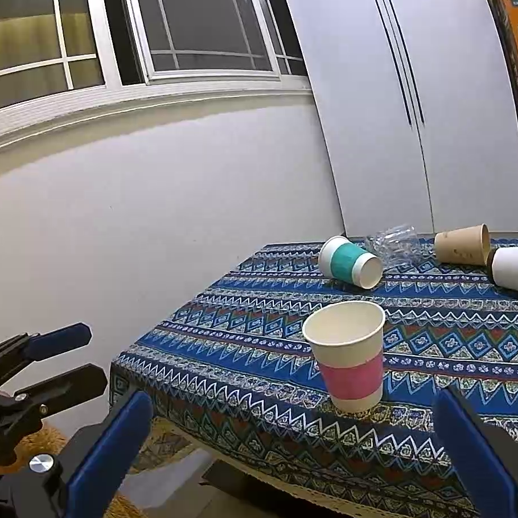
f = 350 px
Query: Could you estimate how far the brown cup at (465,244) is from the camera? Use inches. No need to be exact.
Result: 20 in
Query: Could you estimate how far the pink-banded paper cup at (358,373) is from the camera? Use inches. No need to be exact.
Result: 12 in
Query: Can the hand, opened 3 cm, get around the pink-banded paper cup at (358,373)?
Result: no
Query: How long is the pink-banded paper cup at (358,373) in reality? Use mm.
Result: 109 mm
